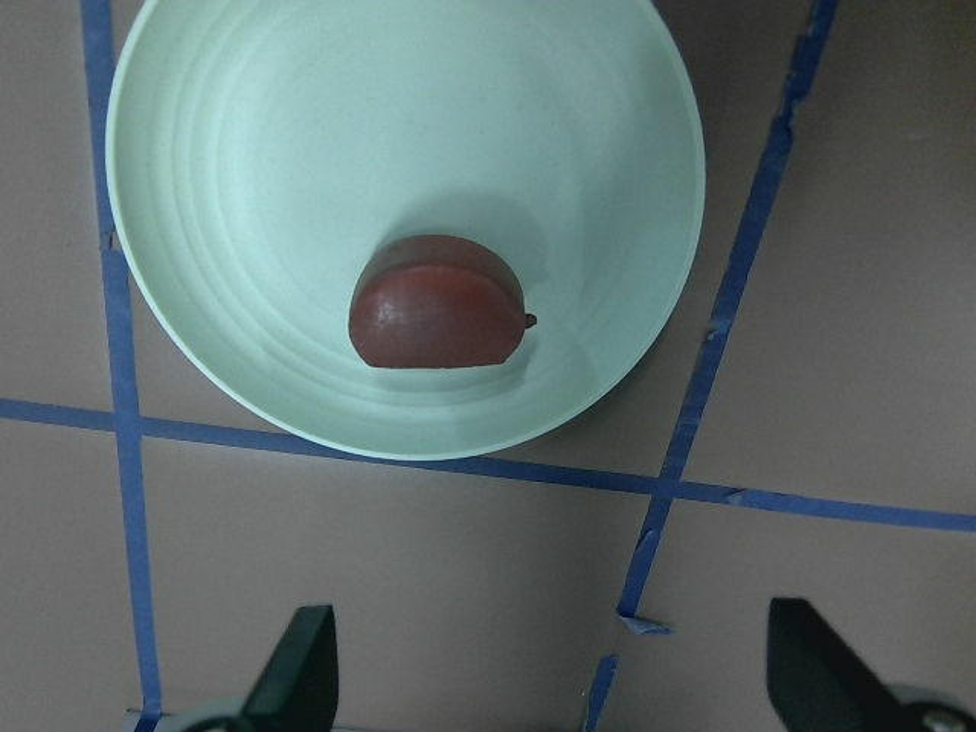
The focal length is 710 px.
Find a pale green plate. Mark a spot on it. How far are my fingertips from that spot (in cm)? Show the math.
Where the fingertips would meet: at (547, 622), depth ~ 16.0 cm
Pale green plate: at (290, 136), depth ~ 24.7 cm
Forward = object depth - fingertip depth = 24.7 - 16.0 = 8.7 cm
Right of the fingertips ~ -8.3 cm
Down from the fingertips ~ -13.9 cm
Straight-line distance = sqrt(forward**2 + right**2 + down**2) = sqrt(8.7**2 + (-8.3)**2 + (-13.9)**2) = 18.4 cm
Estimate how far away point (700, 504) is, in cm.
33.1
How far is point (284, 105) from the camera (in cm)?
24.2
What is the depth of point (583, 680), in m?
0.39
